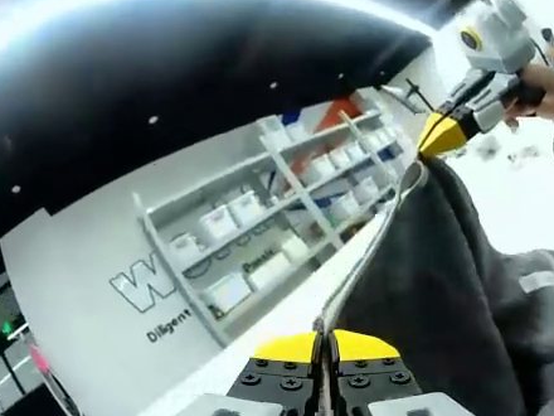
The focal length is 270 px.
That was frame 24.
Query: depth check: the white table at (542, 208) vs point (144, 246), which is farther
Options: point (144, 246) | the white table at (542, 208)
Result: point (144, 246)
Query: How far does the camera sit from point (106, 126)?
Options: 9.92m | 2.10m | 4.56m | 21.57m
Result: 2.10m
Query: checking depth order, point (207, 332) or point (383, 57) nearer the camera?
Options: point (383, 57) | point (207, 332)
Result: point (207, 332)
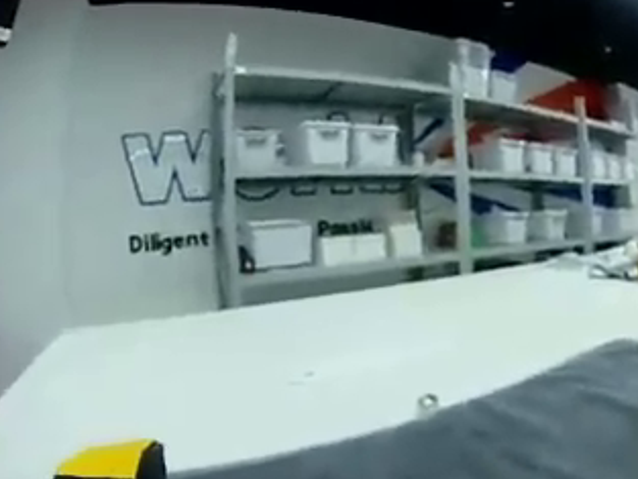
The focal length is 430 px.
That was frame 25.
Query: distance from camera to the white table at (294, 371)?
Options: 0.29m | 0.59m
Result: 0.59m
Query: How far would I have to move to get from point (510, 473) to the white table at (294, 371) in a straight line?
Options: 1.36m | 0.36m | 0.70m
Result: 0.36m
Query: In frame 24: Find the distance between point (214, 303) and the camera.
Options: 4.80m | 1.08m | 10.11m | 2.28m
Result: 2.28m
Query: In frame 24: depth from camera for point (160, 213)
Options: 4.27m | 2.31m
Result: 2.31m
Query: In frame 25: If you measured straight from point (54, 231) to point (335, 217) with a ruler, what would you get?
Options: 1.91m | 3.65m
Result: 1.91m
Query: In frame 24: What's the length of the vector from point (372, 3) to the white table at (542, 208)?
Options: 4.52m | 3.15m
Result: 3.15m
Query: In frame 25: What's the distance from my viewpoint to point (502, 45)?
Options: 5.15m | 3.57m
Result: 3.57m
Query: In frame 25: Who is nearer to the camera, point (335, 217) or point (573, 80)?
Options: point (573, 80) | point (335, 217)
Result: point (335, 217)
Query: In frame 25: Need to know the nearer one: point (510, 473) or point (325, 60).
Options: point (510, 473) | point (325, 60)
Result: point (510, 473)
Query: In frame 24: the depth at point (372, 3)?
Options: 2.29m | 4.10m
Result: 2.29m
